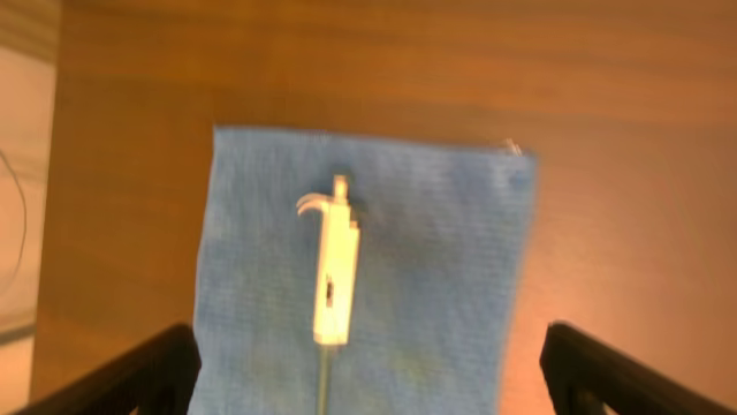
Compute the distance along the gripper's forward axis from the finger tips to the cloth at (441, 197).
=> 21.8 centimeters
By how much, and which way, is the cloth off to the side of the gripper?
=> right 5.4 centimeters
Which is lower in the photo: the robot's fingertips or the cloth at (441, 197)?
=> the robot's fingertips
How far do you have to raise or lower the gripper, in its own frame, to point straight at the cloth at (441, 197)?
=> down 5.8 centimeters
